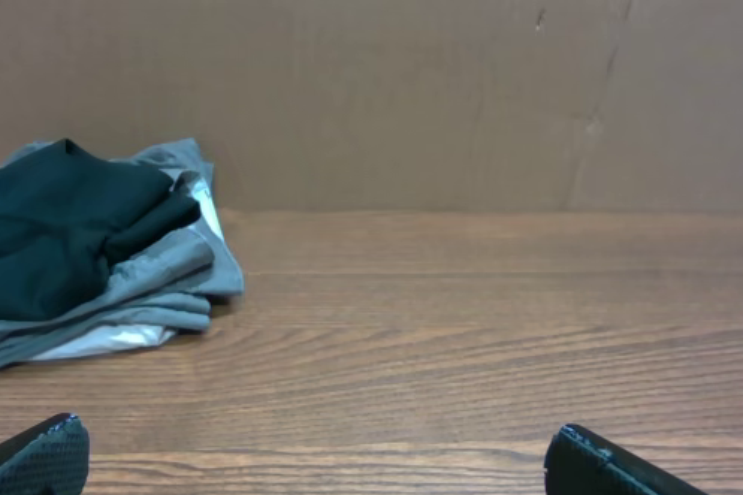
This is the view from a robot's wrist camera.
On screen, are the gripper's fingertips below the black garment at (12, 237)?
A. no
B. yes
B. yes
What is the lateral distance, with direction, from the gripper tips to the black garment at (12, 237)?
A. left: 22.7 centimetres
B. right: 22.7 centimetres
A. left: 22.7 centimetres
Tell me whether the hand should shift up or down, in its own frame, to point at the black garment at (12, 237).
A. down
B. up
A. down
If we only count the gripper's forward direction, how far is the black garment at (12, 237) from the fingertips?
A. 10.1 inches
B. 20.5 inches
A. 10.1 inches
